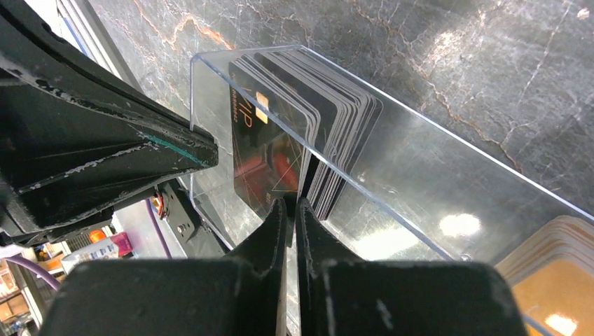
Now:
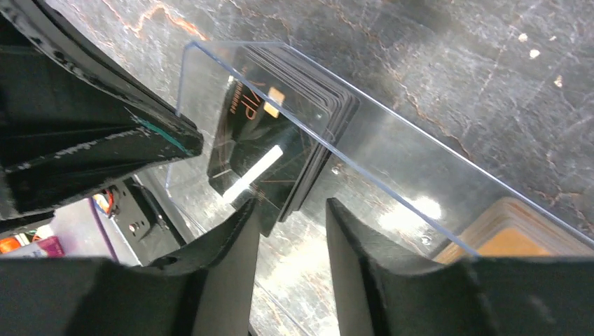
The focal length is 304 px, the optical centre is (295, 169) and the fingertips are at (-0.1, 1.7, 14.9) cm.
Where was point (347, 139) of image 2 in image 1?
[372, 144]
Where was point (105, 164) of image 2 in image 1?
[120, 179]
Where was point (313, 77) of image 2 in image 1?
[328, 80]
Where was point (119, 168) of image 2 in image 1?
[134, 182]
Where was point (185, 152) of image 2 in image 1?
[200, 163]
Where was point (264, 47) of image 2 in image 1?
[278, 52]
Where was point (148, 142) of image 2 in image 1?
[158, 156]
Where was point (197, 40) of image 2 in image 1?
[218, 49]
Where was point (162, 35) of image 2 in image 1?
[192, 45]
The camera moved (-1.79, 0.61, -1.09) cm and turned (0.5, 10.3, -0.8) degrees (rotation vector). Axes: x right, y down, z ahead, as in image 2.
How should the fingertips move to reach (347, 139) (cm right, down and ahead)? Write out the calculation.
Same point in image 1: (372, 144)
Lens distortion: small
Without the rotation = (372, 144) rotated by (-0.5, -10.3, 0.8) degrees = (316, 148)
Disparity in x = 316 − 347 = -31 px
Pixels from centre = 316 − 295 = 21 px
Depth = (focal length × move right − pixels from centre × move ahead) / disparity = (304 × (-1.79) − 21 × (-1.09)) / (-31) = (-544.16 − (-22.89)) / (-31) = -521.27 / (-31) = 16.8 cm
Right of the camera = (x − centre x) × depth / focal length = (347 − 295) × 16.8 / 304 = 2.9 cm
Down from the camera = (y − centre y) × depth / focal length = (139 − 169) × 16.8 / 304 = -1.7 cm
Offset = (right, down, depth) − fingertips = (2.9, -1.7, 16.8) − (-0.1, 1.7, 14.9) = (3.0, -3.4, 1.9) cm
Between the fingers? no
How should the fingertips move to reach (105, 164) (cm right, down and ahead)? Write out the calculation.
Same point in image 1: (120, 179)
Lens distortion: small
Without the rotation = (120, 179) rotated by (-0.5, -10.3, 0.8) degrees = (38, 180)
Disparity in x = 38 − 105 = -67 px
Pixels from centre = 38 − 295 = -257 px
Depth = (focal length × move right − pixels from centre × move ahead) / disparity = (304 × (-1.79) − (-257) × (-1.09)) / (-67) = (-544.16 − 280.13) / (-67) = -824.29 / (-67) = 12.3 cm
Right of the camera = (x − centre x) × depth / focal length = (105 − 295) × 12.3 / 304 = -7.7 cm
Down from the camera = (y − centre y) × depth / focal length = (164 − 169) × 12.3 / 304 = -0.2 cm
Offset = (right, down, depth) − fingertips = (-7.7, -0.2, 12.3) − (-0.1, 1.7, 14.9) = (-7.6, -1.9, -2.6) cm
Between the fingers? no
